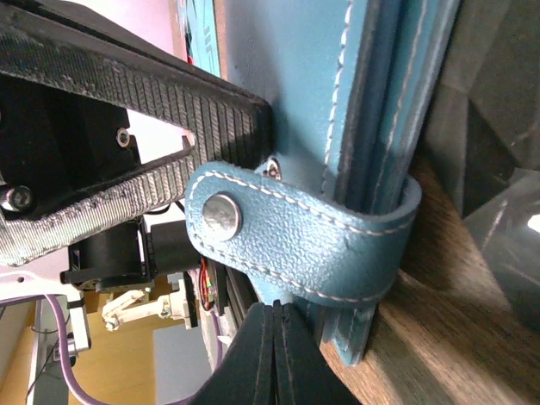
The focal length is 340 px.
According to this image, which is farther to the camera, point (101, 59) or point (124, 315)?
point (124, 315)

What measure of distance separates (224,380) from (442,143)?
0.179 feet

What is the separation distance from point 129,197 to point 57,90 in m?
0.043

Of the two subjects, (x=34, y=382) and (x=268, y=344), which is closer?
(x=268, y=344)

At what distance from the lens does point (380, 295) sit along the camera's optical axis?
0.209 feet

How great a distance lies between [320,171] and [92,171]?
0.258ft

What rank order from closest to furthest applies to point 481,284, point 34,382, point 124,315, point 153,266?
1. point 481,284
2. point 153,266
3. point 34,382
4. point 124,315

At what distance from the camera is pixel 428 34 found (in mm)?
47

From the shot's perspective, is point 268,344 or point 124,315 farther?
point 124,315

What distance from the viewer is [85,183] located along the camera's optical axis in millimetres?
107

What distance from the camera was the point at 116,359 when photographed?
3.885 meters

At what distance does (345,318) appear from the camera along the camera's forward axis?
0.085 metres

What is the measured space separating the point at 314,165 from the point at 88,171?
0.256 ft

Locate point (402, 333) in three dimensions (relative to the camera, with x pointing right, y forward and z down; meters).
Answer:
(0.030, 0.075, 0.029)

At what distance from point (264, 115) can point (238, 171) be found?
0.058 feet

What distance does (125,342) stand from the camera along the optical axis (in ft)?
13.455

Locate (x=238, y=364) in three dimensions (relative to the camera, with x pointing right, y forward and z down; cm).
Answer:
(-0.6, 6.1, 3.0)

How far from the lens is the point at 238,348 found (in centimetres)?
6.7

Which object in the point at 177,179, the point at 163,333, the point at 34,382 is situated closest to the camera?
the point at 177,179

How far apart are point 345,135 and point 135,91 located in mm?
46

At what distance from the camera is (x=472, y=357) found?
0.189ft

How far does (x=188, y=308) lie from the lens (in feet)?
4.477

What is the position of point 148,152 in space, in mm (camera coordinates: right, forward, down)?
(-241, 663, -98)
